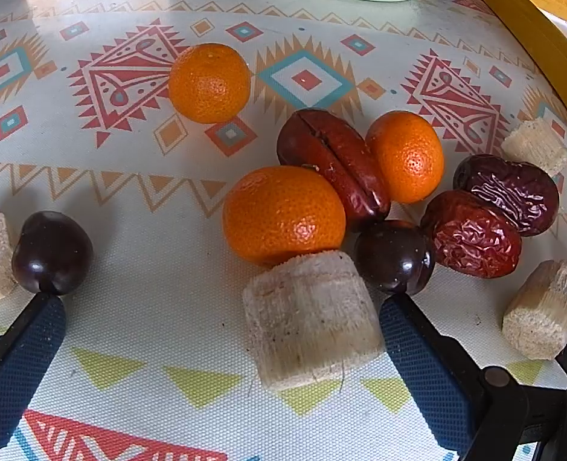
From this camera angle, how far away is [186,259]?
0.12 m

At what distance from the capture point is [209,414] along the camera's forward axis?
10.0 centimetres

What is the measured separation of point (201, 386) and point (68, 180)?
9.7 cm

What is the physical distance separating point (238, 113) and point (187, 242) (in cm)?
6.8

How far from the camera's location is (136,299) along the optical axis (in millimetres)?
114

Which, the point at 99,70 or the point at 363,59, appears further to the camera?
the point at 363,59

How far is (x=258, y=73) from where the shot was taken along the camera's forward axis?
7.05 inches

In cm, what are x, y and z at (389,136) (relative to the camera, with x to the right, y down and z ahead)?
(3.8, -3.2, 12.4)

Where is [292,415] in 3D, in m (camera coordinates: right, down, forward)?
(0.005, 0.056, 0.103)

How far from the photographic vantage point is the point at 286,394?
0.11 metres

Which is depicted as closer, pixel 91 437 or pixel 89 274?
pixel 91 437

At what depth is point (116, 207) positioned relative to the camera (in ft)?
0.42

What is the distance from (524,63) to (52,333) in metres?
0.35

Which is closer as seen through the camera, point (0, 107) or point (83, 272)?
point (83, 272)

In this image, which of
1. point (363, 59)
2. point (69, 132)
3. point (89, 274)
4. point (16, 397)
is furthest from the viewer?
point (363, 59)

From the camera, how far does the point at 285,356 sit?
0.277 ft

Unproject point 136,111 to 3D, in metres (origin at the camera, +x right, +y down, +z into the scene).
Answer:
(-0.067, -0.054, 0.155)

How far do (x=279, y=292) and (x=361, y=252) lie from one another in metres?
0.04

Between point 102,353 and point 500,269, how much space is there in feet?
0.46

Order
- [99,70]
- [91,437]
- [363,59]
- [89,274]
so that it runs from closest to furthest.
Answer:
[91,437]
[89,274]
[99,70]
[363,59]

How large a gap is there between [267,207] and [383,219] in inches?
1.81

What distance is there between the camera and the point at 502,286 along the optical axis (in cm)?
13.5

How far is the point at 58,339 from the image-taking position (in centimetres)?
9.7
